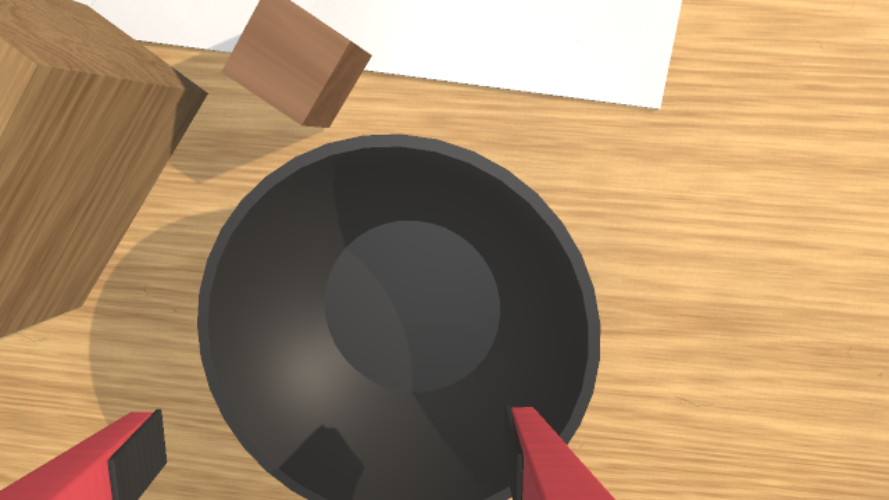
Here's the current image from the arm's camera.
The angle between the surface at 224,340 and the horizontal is 73°.
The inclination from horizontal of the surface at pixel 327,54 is 0°.
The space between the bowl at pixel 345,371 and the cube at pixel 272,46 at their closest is 1.0 cm.
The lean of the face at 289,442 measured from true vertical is 24°.
